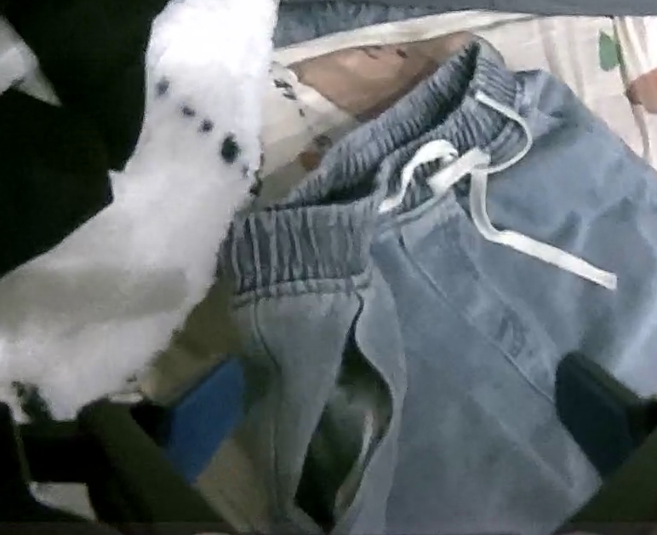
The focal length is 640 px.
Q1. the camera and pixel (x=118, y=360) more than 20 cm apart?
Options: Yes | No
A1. Yes

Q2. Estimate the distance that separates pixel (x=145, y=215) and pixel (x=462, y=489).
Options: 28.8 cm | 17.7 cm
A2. 28.8 cm

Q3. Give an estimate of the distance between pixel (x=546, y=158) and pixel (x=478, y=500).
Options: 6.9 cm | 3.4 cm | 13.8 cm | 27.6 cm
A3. 27.6 cm

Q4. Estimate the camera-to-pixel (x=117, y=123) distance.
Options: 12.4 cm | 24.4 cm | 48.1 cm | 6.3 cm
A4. 24.4 cm

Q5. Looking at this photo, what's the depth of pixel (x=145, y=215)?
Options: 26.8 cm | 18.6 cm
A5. 26.8 cm

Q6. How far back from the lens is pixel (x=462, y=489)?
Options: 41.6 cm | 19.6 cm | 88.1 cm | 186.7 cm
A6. 41.6 cm

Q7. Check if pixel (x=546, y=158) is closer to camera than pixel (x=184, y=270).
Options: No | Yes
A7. No

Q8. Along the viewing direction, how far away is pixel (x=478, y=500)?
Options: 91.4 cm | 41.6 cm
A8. 41.6 cm

